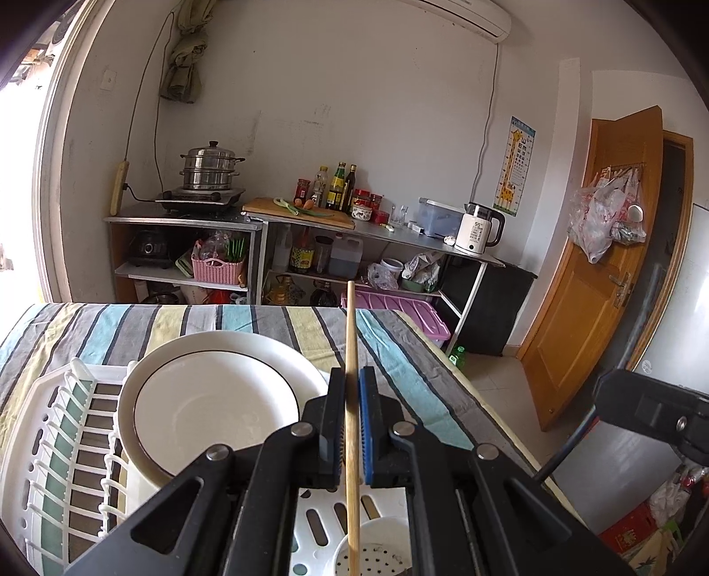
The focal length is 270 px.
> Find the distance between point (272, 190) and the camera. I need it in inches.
~51.2 in
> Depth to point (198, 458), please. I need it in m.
~0.061 m
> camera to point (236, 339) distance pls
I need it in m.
~0.216 m
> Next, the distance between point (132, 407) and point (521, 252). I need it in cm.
~219.1 cm
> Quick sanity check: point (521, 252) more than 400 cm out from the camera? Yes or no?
No
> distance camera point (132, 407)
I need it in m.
~0.128 m
